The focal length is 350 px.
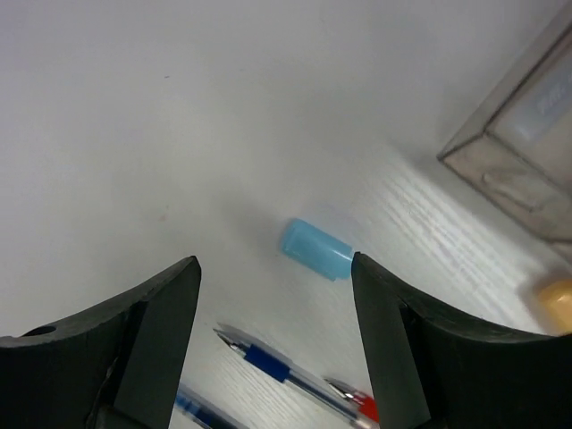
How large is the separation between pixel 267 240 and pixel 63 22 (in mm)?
201

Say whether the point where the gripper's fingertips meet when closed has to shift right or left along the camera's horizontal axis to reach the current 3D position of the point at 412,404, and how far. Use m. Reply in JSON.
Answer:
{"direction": "right", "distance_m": 0.033}

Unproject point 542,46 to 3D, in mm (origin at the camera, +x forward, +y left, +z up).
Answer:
(199, -144, 97)

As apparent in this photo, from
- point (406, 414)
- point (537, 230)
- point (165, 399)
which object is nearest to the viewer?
point (406, 414)

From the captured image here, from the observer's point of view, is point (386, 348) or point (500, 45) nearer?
point (386, 348)

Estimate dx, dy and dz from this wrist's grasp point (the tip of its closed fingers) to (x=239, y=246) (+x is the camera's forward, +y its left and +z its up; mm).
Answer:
(74, 25, 1)

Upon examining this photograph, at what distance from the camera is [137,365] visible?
8.7 cm

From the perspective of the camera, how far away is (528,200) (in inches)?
6.98

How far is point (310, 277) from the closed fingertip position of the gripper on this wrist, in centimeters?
7.5

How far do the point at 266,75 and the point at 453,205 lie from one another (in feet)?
0.462

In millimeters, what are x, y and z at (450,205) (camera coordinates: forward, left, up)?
(213, -98, 7)

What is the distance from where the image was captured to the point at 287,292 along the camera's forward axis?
220 mm

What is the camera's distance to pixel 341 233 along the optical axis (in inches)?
8.59

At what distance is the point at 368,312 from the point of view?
117 millimetres

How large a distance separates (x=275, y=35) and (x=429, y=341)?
0.694 ft

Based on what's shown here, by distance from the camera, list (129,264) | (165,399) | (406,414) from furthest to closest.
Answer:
(129,264), (165,399), (406,414)

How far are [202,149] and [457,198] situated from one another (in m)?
0.161

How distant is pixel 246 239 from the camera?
0.223 meters

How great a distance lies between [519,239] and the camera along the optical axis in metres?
0.210

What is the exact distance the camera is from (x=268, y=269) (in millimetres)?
221

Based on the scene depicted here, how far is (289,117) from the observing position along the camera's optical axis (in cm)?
22.2

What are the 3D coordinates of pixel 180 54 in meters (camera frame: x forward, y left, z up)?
(0.228, 0.069, 0.106)

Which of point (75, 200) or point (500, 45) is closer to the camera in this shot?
point (500, 45)

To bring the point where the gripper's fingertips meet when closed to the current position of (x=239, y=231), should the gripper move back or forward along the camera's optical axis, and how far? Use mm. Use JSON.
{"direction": "forward", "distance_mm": 74}

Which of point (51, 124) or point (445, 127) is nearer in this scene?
point (445, 127)

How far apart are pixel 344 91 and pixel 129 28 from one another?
0.485ft

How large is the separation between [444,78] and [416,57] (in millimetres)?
21
